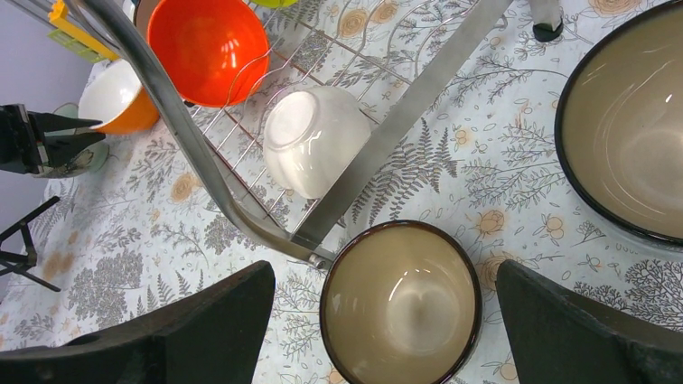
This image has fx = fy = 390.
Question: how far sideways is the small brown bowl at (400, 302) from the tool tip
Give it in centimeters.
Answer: right: 1 centimeter

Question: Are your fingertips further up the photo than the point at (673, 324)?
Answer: yes

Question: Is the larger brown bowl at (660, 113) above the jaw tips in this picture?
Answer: yes

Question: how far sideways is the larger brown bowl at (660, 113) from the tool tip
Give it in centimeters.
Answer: right: 15 centimeters

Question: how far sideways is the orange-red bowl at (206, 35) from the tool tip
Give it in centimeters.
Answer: left: 18 centimeters

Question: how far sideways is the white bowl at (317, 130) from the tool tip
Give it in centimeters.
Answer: left: 5 centimeters

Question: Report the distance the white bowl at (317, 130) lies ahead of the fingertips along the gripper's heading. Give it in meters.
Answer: approximately 0.15 meters

